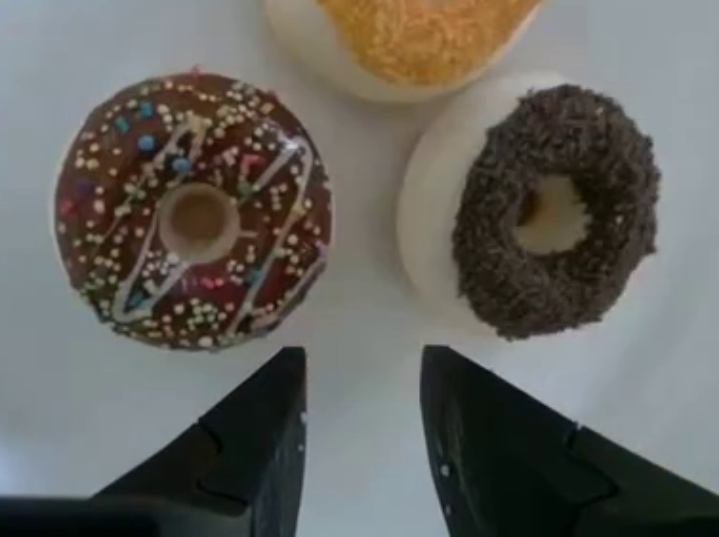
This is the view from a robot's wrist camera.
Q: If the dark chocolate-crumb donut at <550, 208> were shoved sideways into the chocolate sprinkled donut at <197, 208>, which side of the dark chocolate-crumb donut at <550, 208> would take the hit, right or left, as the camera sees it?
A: left
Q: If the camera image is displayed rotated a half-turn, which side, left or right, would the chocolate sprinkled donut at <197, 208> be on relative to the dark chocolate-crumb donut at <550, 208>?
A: right
